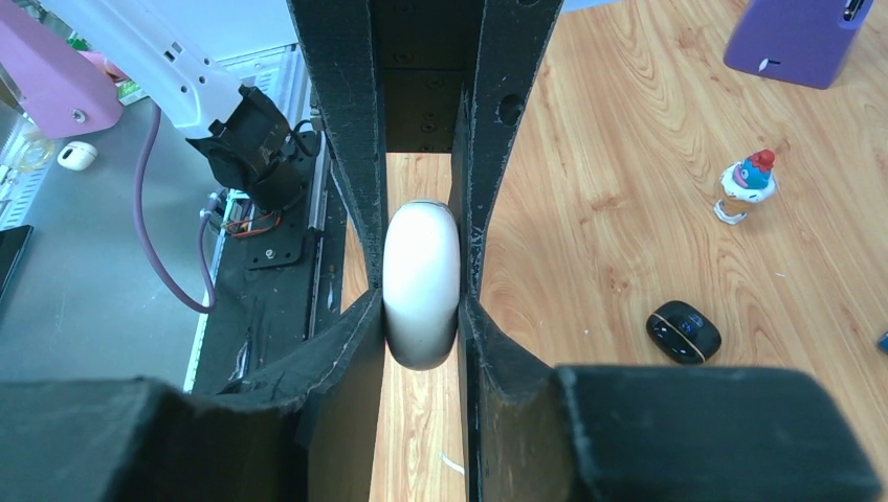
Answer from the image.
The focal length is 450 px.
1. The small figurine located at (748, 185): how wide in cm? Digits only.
3.8
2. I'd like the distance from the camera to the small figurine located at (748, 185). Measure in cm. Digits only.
37.8
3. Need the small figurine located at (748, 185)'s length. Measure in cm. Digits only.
7.1
